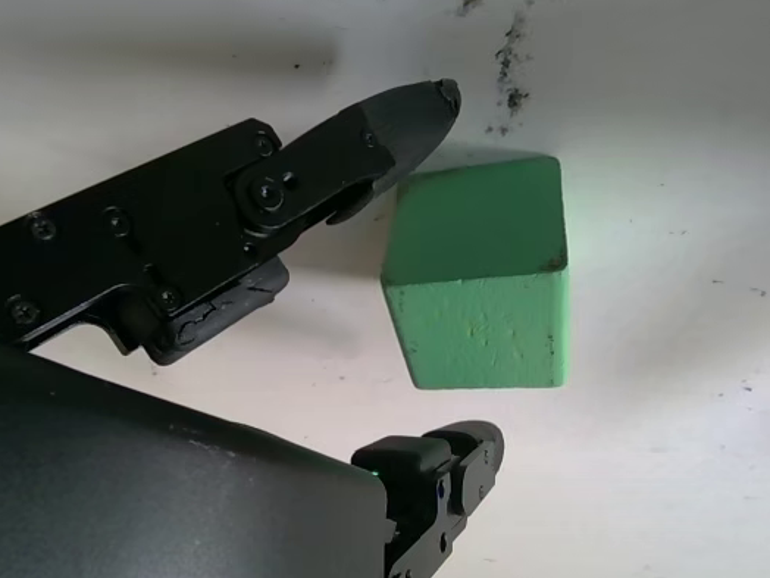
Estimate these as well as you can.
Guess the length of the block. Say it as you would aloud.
seven centimetres
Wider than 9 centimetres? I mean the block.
no
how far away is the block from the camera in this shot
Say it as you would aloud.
fifteen centimetres
